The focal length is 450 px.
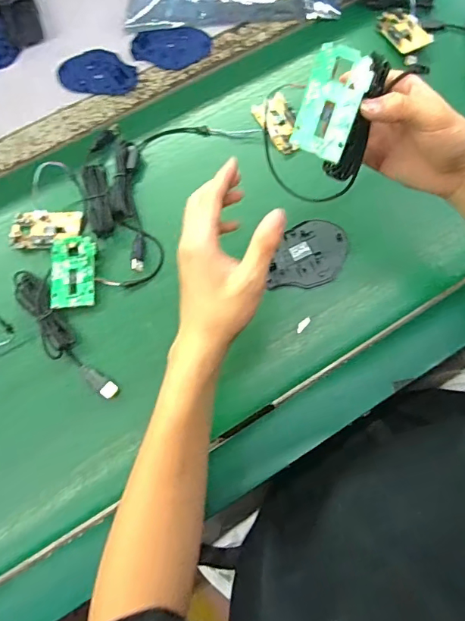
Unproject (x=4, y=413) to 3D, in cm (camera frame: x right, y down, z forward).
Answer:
(-24.5, 10.7, 54.2)

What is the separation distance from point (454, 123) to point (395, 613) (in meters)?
0.317

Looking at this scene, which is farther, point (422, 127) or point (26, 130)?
point (26, 130)

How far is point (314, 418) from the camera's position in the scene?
0.466 metres

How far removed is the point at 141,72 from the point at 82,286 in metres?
0.308

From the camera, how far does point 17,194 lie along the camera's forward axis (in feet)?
1.800

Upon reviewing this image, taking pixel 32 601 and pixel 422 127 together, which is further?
pixel 32 601

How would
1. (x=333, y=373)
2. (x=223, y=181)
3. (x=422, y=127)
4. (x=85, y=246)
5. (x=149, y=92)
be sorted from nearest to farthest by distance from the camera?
(x=422, y=127) → (x=223, y=181) → (x=333, y=373) → (x=85, y=246) → (x=149, y=92)

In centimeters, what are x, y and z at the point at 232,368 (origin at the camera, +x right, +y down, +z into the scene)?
(0.2, 5.9, 50.3)

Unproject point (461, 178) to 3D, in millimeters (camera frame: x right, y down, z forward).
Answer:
(188, -108, 341)

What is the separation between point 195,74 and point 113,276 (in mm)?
296

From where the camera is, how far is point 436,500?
321 mm

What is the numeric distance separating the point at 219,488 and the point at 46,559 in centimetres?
17.9

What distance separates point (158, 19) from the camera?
23.70 inches

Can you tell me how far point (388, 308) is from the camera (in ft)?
1.554

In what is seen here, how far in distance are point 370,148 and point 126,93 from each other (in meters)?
0.374

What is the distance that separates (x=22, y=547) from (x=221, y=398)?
0.226 meters

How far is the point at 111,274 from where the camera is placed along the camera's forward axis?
1.731ft

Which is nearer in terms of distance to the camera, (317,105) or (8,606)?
(317,105)

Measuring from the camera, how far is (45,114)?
0.608 m

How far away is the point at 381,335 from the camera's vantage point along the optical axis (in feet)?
1.542

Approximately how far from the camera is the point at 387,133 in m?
0.354

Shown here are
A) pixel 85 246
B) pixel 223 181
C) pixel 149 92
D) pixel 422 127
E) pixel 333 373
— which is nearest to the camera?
pixel 422 127
